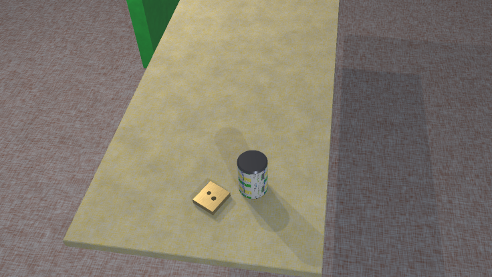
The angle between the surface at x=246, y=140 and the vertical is 90°.
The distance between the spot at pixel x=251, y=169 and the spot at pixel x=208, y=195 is 14.3 centimeters.
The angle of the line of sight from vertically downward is 42°.
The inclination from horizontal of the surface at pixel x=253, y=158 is 0°.
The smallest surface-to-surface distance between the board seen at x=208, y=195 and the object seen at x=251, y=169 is 2.5 centimeters.
